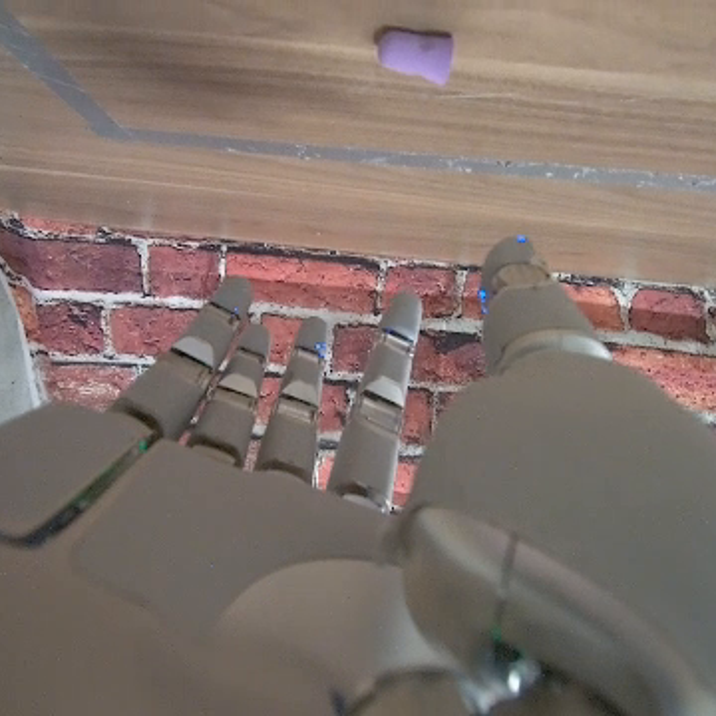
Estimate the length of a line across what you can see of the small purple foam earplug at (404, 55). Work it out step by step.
Physical size ≈ 2.5 cm
Endpoints: (379, 53), (450, 60)
Size in pixels = √((450 − 379)² + (60 − 53)²) = 71 px
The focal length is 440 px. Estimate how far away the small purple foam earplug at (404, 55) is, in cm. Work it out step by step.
Distance from the camera = focal length × physical size / size in pixels = 440 × 2.5 / 71 = 15.5 cm
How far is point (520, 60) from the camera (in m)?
0.16
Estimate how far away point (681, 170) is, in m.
0.23
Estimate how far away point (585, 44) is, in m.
0.15
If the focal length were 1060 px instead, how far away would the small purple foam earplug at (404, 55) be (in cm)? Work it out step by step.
Distance from the camera = focal length × physical size / size in pixels = 1060 × 2.5 / 71 = 37.3 cm
